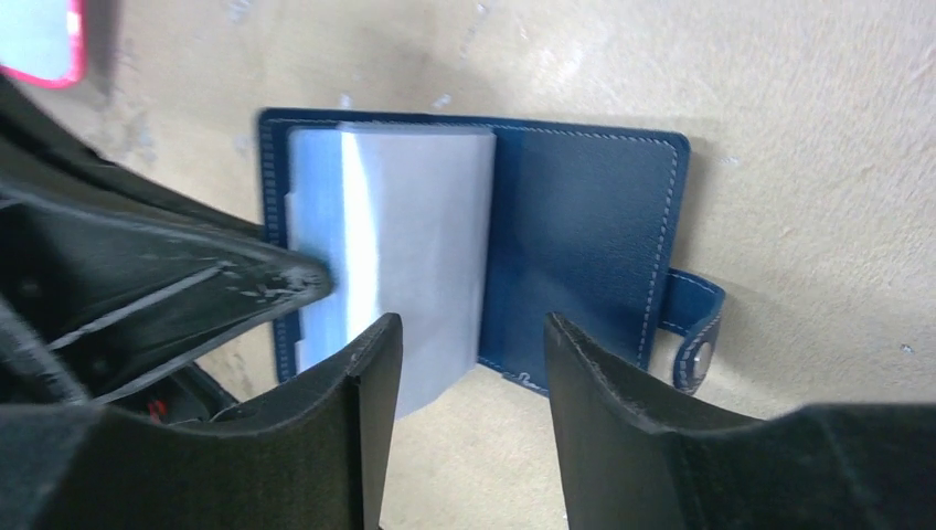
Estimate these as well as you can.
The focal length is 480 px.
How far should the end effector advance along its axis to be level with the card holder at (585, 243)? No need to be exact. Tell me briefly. Around 0.03 m to go.
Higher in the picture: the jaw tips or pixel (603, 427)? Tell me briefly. The jaw tips are higher in the picture.
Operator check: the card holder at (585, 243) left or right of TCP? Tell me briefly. right
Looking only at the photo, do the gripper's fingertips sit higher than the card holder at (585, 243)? No.
